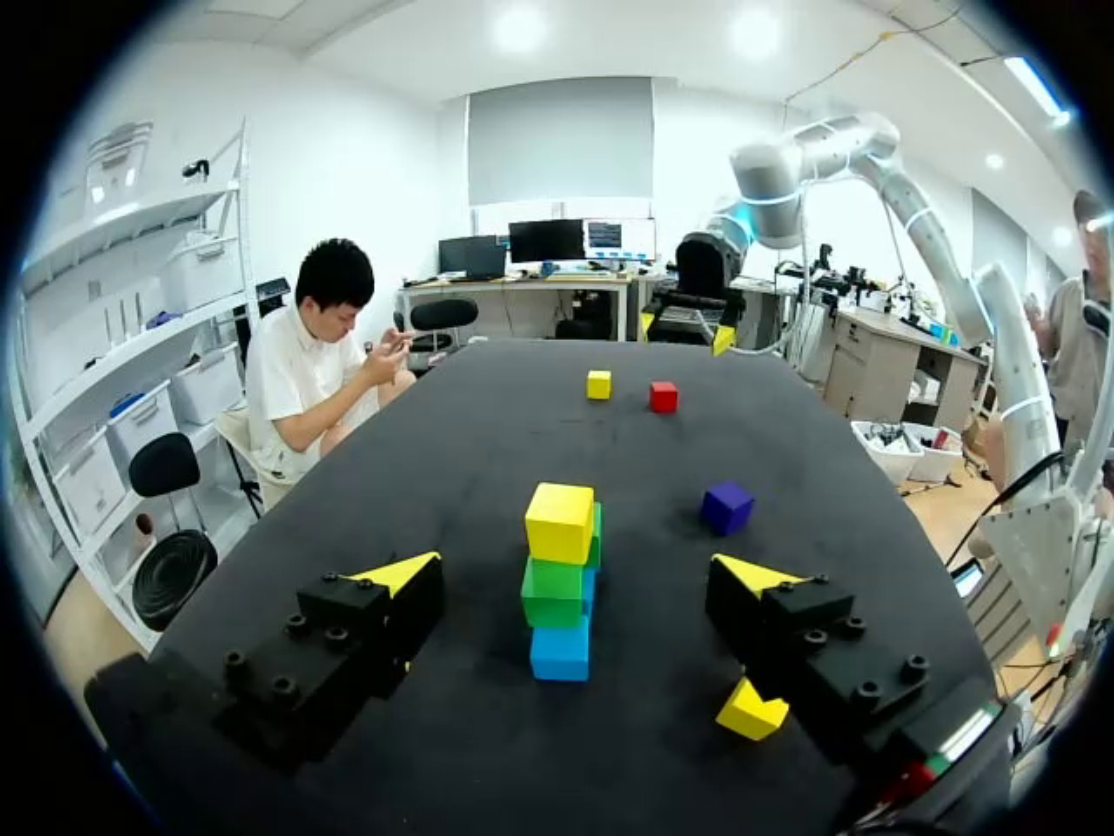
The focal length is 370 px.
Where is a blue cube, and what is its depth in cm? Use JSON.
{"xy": [559, 652], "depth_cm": 16.6}
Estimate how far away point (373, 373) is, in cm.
92.1
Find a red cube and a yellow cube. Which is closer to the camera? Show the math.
Red cube: at (664, 392), depth ≈ 46.4 cm
Yellow cube: at (559, 514), depth ≈ 17.9 cm
Depths: 17.9 < 46.4
Closer to the camera: yellow cube
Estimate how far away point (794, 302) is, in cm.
220.0
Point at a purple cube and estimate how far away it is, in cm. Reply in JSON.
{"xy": [728, 505], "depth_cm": 26.4}
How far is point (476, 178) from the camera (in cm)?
276.4
